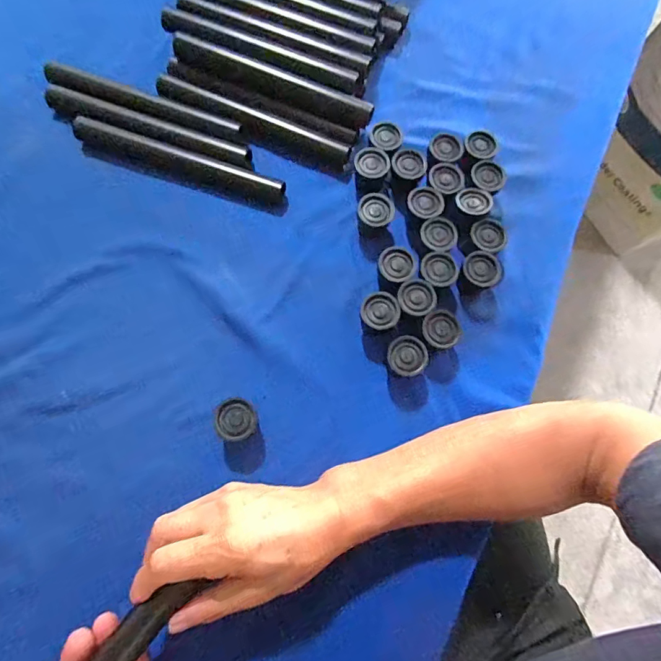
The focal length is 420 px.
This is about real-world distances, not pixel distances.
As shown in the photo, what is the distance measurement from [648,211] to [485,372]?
0.961 metres

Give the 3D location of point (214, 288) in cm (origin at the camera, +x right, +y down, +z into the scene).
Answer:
(-11.2, -4.0, 40.5)

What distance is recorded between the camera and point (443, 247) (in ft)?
1.306

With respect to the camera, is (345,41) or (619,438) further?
(345,41)

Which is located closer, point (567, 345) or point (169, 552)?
point (169, 552)

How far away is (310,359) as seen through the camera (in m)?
0.389

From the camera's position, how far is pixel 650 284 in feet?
3.809

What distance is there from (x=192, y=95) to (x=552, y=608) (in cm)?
64.2

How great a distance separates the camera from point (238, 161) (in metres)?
0.422

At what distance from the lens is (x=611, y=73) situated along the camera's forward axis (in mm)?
480

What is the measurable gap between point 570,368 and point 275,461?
38.54 inches

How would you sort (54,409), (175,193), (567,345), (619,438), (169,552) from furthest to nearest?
(567,345)
(175,193)
(54,409)
(619,438)
(169,552)

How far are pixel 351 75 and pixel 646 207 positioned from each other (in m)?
0.966

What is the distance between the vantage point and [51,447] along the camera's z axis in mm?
365

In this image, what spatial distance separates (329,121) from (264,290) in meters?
0.193

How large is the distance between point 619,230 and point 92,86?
4.043 ft

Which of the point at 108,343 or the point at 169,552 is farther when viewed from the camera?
the point at 108,343

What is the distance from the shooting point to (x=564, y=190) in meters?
0.446

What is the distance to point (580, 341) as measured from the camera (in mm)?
1110

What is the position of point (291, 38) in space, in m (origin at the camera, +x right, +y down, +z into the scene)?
(-0.041, -0.313, 0.444)

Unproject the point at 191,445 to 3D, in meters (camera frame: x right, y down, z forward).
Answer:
(-0.121, 0.101, 0.372)

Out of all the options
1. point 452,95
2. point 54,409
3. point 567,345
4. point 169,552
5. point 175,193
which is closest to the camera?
point 169,552

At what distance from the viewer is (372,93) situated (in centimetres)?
48.0
